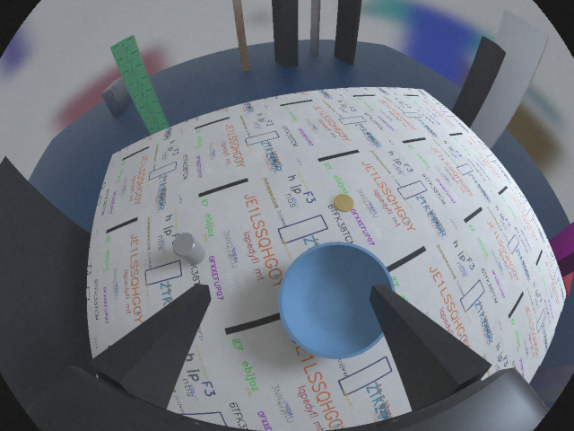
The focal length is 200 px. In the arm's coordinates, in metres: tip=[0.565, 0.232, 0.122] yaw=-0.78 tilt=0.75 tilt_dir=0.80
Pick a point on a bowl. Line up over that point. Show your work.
Bowl: pixel (333, 300)
Spot straight below the gripper: (290, 307)
Gap right in the picture ≈ 0.039 m
Gap up in the picture ≈ 0.006 m
Picture right, in the arm's axes = (cos(yaw), sin(yaw)) = (cos(-0.78), sin(-0.78)) = (0.711, -0.703)
Picture up, in the arm's axes = (-sin(yaw), cos(yaw)) = (0.703, 0.711)
Move = gap right * picture right + gap up * picture up = 0.039 * (0.711, -0.703) + 0.006 * (0.703, 0.711) = (0.032, -0.023) m
New position = tip + move = (0.565, 0.232) + (0.032, -0.023) = (0.597, 0.209) m
Distance to move = sqrt(0.032^2 + (-0.023)^2) = 0.039 m
Lined up before moving (within 0.02 m)? 0.039 >= 0.02, so no
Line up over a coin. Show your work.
Coin: pixel (343, 203)
Spot straight below the gripper: (290, 307)
Gap right in the picture ≈ 0.062 m
Gap up in the picture ≈ 0.116 m
Picture right, in the arm's axes = (cos(yaw), sin(yaw)) = (cos(-0.78), sin(-0.78)) = (0.711, -0.703)
Picture up, in the arm's axes = (-sin(yaw), cos(yaw)) = (0.703, 0.711)
Move = gap right * picture right + gap up * picture up = 0.062 * (0.711, -0.703) + 0.116 * (0.703, 0.711) = (0.126, 0.039) m
New position = tip + move = (0.565, 0.232) + (0.126, 0.039) = (0.691, 0.271) m
Distance to move = sqrt(0.126^2 + 0.039^2) = 0.132 m
Lined up before moving (within 0.02 m)? 0.132 >= 0.02, so no
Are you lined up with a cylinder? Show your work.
Cylinder: pixel (188, 249)
Spot straight below the gripper: (290, 307)
Gap right in the picture ≈ -0.097 m
Gap up in the picture ≈ 0.047 m
Picture right, in the arm's axes = (cos(yaw), sin(yaw)) = (cos(-0.78), sin(-0.78)) = (0.711, -0.703)
Picture up, in the arm's axes = (-sin(yaw), cos(yaw)) = (0.703, 0.711)
Move = gap right * picture right + gap up * picture up = -0.097 * (0.711, -0.703) + 0.047 * (0.703, 0.711) = (-0.036, 0.102) m
New position = tip + move = (0.565, 0.232) + (-0.036, 0.102) = (0.529, 0.334) m
Distance to move = sqrt((-0.036)^2 + 0.102^2) = 0.108 m
Lined up (within 0.02 m)? 0.108 >= 0.02, so no
